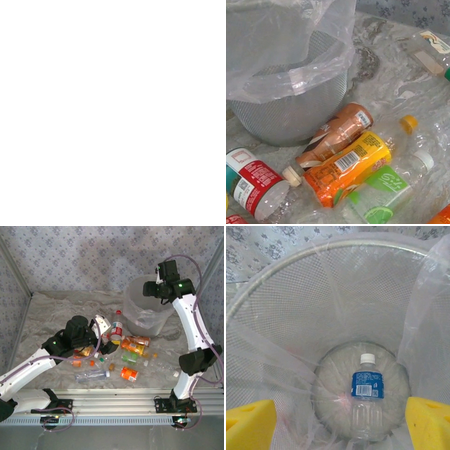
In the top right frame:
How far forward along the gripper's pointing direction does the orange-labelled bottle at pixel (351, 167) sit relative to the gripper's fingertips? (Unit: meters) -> About 0.200 meters
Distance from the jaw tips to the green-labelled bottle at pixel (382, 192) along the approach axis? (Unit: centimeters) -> About 16.9 centimeters
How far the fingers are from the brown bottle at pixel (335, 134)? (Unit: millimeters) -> About 288 millimeters
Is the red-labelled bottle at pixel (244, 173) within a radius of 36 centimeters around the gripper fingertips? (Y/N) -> Y
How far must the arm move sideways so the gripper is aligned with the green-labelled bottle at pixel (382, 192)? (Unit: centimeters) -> Right by 4.6 centimeters
